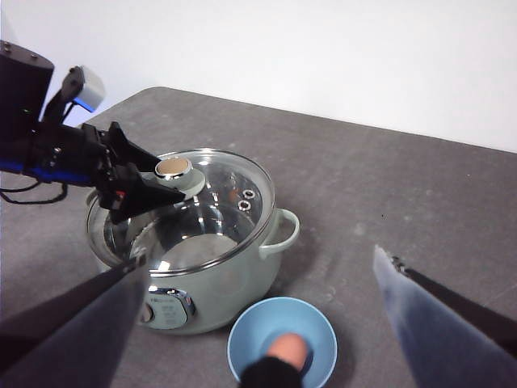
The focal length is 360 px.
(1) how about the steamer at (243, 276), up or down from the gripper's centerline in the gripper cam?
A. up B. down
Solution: B
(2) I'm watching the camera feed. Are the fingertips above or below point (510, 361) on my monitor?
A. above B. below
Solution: A
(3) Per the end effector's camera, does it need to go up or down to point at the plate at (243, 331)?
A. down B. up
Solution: A
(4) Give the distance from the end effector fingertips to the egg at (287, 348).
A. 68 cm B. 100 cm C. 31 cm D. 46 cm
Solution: C
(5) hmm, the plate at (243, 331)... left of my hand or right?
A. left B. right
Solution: A
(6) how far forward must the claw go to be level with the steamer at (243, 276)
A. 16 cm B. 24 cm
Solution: B
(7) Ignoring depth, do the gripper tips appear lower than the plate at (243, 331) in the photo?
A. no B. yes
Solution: A
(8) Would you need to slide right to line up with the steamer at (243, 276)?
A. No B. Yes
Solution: A
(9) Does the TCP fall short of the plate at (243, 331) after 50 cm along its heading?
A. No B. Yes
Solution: A
